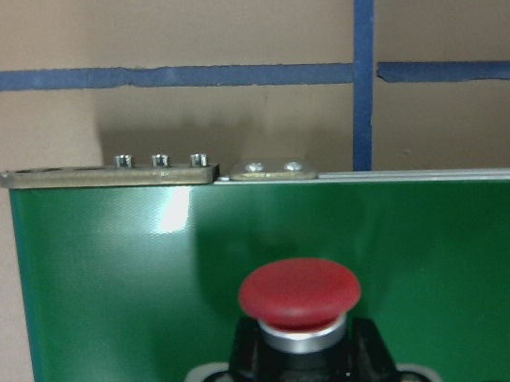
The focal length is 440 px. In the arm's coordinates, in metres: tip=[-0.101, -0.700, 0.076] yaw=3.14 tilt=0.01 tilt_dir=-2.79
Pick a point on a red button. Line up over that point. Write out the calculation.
Red button: pixel (301, 294)
Going straight down, the gripper lands at: (312, 343)
Gap right in the picture ≈ -0.004 m
Gap up in the picture ≈ 0.024 m
Picture right, in the arm's axes = (cos(yaw), sin(yaw)) = (cos(3.14), sin(3.14)) = (-1.000, 0.002)
Picture up, in the arm's axes = (-sin(yaw), cos(yaw)) = (-0.002, -1.000)
Move = gap right × picture right + gap up × picture up = -0.004 × (-1.000, 0.002) + 0.024 × (-0.002, -1.000) = (0.004, -0.024) m
Target = tip + move = (-0.101, -0.700) + (0.004, -0.024) = (-0.097, -0.724) m
Length of the move = √(0.004² + (-0.024)²) = 0.024 m
Lined up before moving (within 0.02 m)? 0.024 ≥ 0.02, so no
